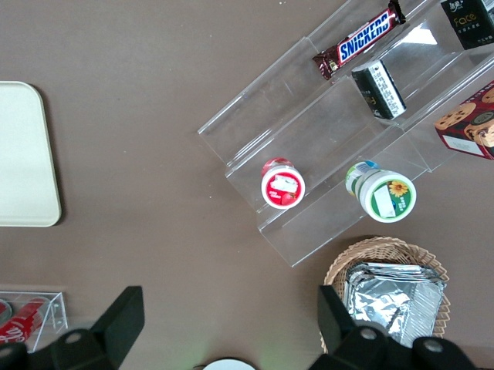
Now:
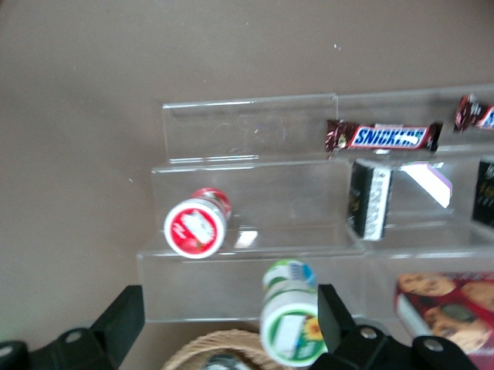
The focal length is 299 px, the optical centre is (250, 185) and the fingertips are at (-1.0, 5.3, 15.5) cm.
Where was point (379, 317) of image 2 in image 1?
[441, 160]
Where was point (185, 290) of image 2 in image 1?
[302, 232]
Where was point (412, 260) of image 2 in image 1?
[437, 106]
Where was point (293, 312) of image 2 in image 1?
[378, 187]
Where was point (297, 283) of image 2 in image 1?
[369, 172]
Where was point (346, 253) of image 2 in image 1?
[388, 135]
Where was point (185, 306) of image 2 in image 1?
[309, 241]
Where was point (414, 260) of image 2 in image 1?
[438, 106]
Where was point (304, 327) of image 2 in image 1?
[391, 190]
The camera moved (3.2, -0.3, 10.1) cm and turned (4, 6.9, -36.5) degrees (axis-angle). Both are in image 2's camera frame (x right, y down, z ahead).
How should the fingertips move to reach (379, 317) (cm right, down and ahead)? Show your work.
Same point in image 1: (441, 160)
Lens distortion: small
Without the rotation = (441, 160) rotated by (-4, -6.9, 36.5) degrees = (370, 282)
Parallax in y = 282 − 317 = -35 px
Pixels from centre = 282 − 185 = 97 px
Depth = (focal length × move down − pixels from centre × move ahead) ÷ parallax = (299 × (-0.3) − 97 × 10.1) ÷ (-35) = (-89.7 − 979.7) ÷ (-35) = -1069.4 ÷ (-35) = 30.6 cm
Right of the camera ≈ 13.3 cm
Down from the camera ≈ 13.7 cm
From the fingertips = (right, down, depth) − fingertips = (13.3, 13.7, 30.6) − (-1.0, 5.3, 15.5) = (14.3, 8.4, 15.1) cm
Between the fingers? no
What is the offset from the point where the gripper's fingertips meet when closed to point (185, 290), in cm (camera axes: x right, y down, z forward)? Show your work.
Same point in image 1: (302, 232)
Lens distortion: small
Without the rotation = (302, 232) rotated by (-4, -6.9, 36.5) degrees = (224, 263)
Parallax in x = 224 − 185 = 39 px
Pixels from centre = 224 − 250 = -26 px
Depth = (focal length × move right − pixels from centre × move ahead) ÷ parallax = (299 × 3.2 − (-26) × 10.1) ÷ 39 = (956.8 − (-262.6)) ÷ 39 = 1219.4 ÷ 39 = 31.3 cm
Right of the camera ≈ -6.9 cm
Down from the camera ≈ 11.2 cm
From the fingertips = (right, down, depth) − fingertips = (-6.9, 11.2, 31.3) − (-1.0, 5.3, 15.5) = (-5.9, 5.9, 15.8) cm
Between the fingers? no
